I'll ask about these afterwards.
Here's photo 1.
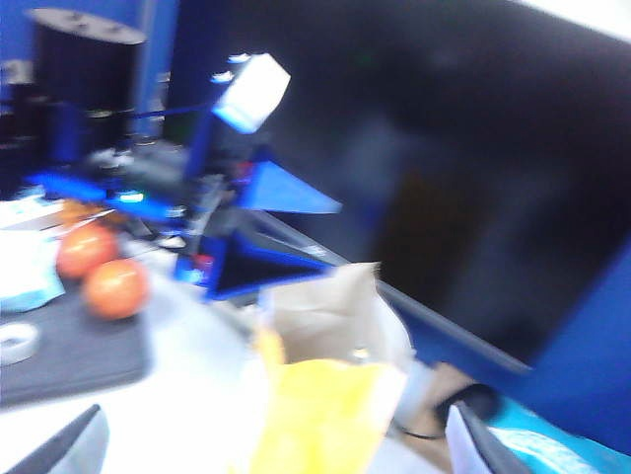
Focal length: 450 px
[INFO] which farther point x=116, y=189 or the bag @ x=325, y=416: The bag @ x=325, y=416.
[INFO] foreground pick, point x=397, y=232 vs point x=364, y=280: Point x=364, y=280.
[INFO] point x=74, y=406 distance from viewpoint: 51.8 cm.
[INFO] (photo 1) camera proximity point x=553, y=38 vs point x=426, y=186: Point x=553, y=38.
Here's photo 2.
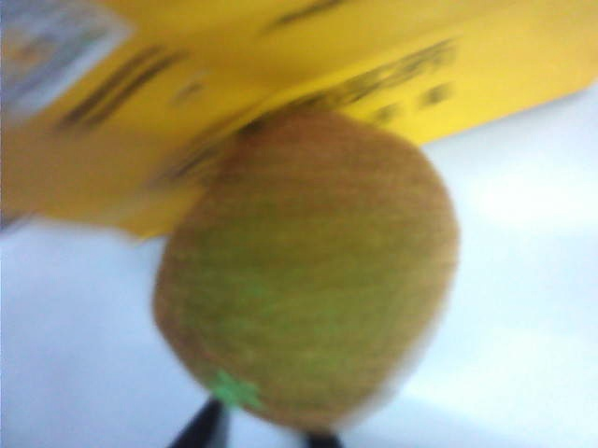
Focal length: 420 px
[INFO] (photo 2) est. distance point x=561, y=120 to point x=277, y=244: 9.5 cm.
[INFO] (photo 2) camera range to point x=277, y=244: 7.3 cm.
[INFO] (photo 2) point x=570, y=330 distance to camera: 11.0 cm.
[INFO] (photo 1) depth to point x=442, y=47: 46.8 cm.
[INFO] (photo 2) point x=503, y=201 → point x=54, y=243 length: 15.6 cm.
